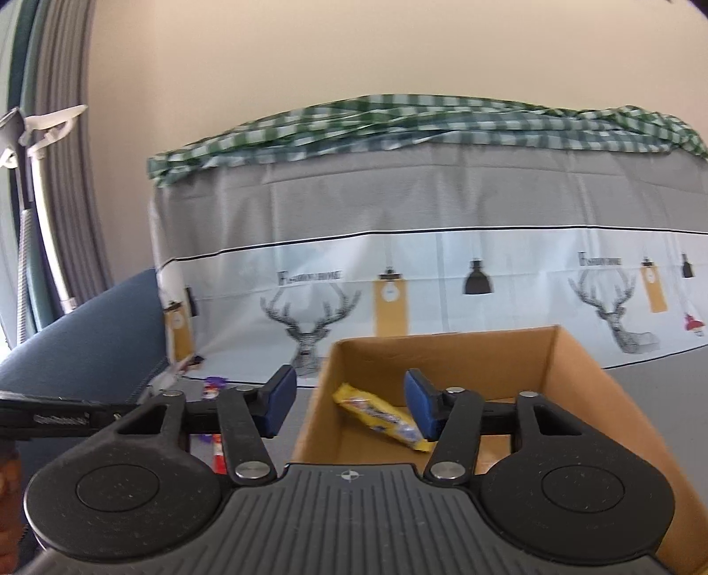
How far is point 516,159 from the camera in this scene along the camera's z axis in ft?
1.894

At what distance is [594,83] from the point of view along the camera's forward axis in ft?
1.963

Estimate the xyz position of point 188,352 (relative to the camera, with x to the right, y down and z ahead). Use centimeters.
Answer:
(-32.4, 11.0, 59.6)

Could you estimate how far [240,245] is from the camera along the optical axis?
0.635m

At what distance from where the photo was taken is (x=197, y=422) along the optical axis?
0.263ft

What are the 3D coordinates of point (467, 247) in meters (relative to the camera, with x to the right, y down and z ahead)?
(0.222, -0.095, 0.597)

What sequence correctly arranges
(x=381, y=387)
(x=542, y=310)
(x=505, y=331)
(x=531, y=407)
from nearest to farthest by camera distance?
(x=531, y=407) < (x=505, y=331) < (x=381, y=387) < (x=542, y=310)

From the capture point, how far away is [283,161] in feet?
1.990

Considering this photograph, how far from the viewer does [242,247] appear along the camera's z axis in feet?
2.084

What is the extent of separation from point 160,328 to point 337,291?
34.4 centimetres

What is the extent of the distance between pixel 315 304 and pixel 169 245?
0.329 meters

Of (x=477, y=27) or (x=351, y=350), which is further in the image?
(x=477, y=27)

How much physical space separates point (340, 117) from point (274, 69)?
30.5 cm

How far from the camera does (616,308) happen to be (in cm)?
52.4

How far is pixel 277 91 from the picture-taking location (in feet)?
2.320

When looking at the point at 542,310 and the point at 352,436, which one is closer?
the point at 352,436

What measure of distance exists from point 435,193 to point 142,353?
608 millimetres

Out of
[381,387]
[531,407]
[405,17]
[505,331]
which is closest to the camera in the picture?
[531,407]

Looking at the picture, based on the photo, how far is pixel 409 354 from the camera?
37.5 cm

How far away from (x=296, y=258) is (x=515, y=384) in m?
0.450

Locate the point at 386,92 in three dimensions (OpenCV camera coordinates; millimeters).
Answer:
(85, -503, 697)

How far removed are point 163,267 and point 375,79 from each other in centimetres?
65.2

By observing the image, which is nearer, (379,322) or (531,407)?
(531,407)
